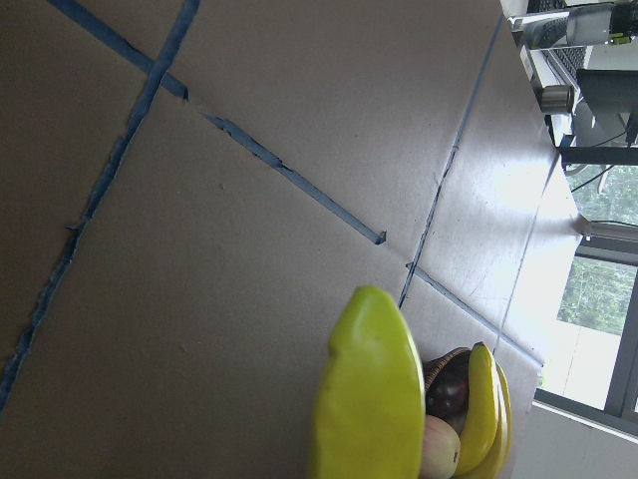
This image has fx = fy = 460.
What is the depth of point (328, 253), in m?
0.457
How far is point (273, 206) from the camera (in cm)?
39.1
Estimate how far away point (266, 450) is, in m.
0.436
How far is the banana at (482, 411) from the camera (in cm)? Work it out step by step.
Actual size: about 3.8 cm
Opposite edges: (468, 409), (497, 413)
Apparent size = sqrt((497 - 468)^2 + (413 - 409)^2) = 29 px
Depth = focal length * actual size / apparent size = 460 * 3.8 / 29 = 60.3 cm
